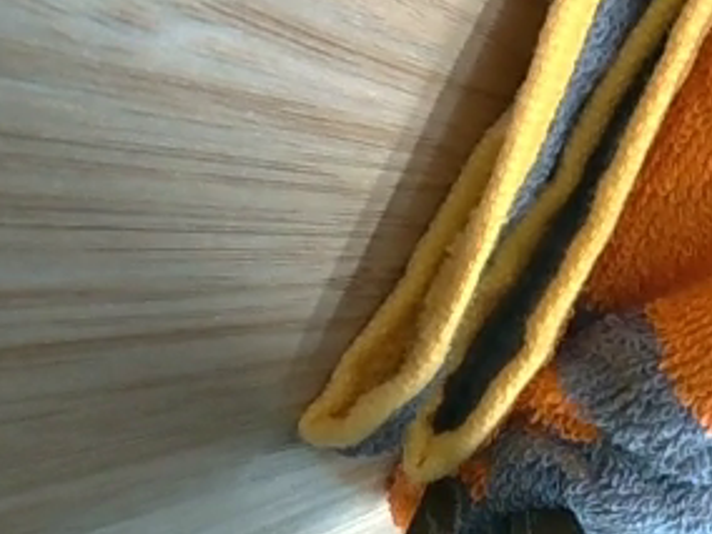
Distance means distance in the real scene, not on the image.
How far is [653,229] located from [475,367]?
0.029 m

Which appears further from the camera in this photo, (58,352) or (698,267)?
(698,267)

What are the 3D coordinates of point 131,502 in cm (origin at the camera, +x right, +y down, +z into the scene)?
(-2.2, 2.3, 10.0)

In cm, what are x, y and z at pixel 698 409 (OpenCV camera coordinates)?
(3.9, 1.6, 10.8)

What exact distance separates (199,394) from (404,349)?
31mm

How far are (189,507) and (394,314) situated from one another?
32 mm

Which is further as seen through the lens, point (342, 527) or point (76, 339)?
point (342, 527)

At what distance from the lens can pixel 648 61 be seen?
113mm

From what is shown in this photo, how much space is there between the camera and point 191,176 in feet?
0.261

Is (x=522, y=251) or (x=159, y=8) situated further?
(x=522, y=251)

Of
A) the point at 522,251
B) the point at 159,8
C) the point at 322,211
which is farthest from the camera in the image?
the point at 522,251

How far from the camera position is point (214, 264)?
0.289ft

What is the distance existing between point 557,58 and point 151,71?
0.158 feet

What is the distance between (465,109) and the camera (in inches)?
4.23

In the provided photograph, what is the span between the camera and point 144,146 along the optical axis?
0.242 feet

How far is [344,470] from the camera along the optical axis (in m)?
0.141

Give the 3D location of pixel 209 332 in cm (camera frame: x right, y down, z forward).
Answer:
(-1.3, 0.6, 9.4)

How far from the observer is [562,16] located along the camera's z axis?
99mm

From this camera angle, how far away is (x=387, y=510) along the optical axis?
0.166 metres

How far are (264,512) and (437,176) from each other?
49mm

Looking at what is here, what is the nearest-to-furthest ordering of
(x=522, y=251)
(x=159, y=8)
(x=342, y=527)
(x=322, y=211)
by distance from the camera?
(x=159, y=8) → (x=322, y=211) → (x=522, y=251) → (x=342, y=527)

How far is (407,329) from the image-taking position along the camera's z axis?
120 millimetres

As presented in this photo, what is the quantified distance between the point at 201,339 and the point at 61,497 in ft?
0.060
